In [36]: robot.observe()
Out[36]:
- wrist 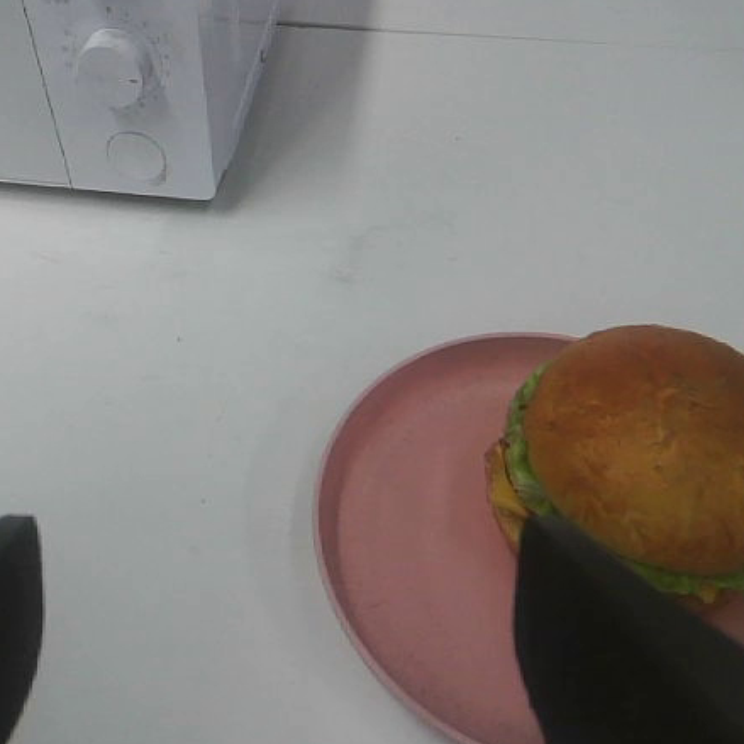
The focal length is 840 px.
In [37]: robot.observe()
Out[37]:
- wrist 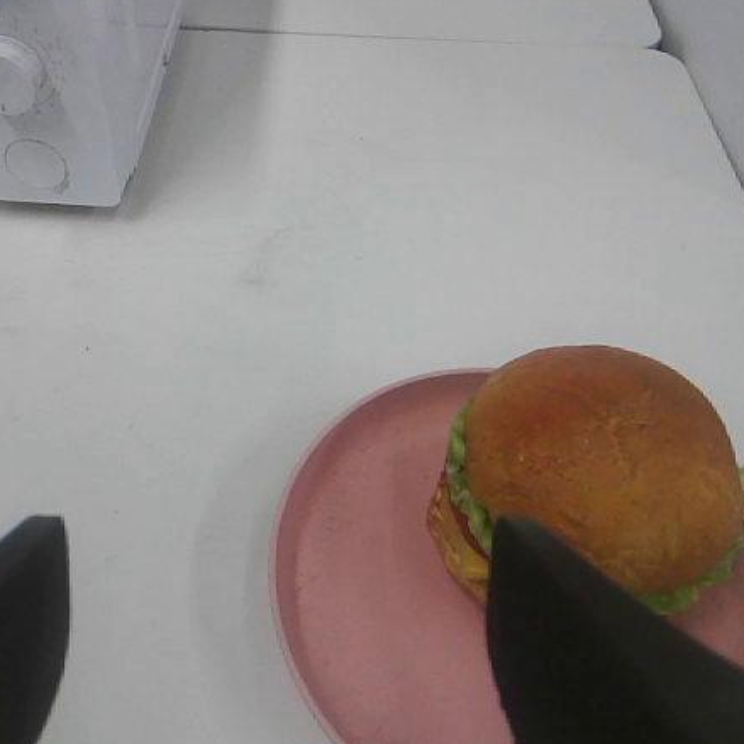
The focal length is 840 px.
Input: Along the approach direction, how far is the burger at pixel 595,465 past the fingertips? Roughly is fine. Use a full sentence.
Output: Measured along the approach axis, the fingertips are short of the burger at pixel 595,465 by 152 mm.
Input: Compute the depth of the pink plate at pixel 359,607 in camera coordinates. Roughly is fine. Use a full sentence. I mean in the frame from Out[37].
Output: The distance from the camera to the pink plate at pixel 359,607 is 353 mm.
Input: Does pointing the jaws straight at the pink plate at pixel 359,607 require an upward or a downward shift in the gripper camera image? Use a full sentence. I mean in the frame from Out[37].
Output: To point straight at the pink plate at pixel 359,607, the robot's hand shifts in its camera picture down.
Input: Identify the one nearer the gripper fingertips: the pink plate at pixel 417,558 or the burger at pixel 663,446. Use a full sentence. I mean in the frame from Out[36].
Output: The fingertips lie closer to one of the pink plate at pixel 417,558 and the burger at pixel 663,446: the burger.
